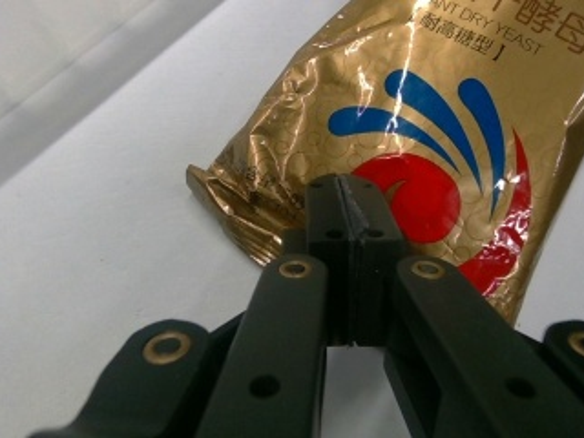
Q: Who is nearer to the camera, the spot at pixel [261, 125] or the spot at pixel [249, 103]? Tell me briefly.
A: The spot at pixel [261, 125] is the nearer one.
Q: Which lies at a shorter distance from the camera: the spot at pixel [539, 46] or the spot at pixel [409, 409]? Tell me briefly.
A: The spot at pixel [409, 409] sits closer.
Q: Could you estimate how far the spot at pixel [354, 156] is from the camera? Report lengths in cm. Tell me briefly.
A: Roughly 10.0 cm from the viewpoint.
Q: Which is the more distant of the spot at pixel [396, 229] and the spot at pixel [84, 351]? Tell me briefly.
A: The more distant is the spot at pixel [84, 351].
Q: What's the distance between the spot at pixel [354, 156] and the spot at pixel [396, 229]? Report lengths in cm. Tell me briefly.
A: Roughly 2.9 cm.
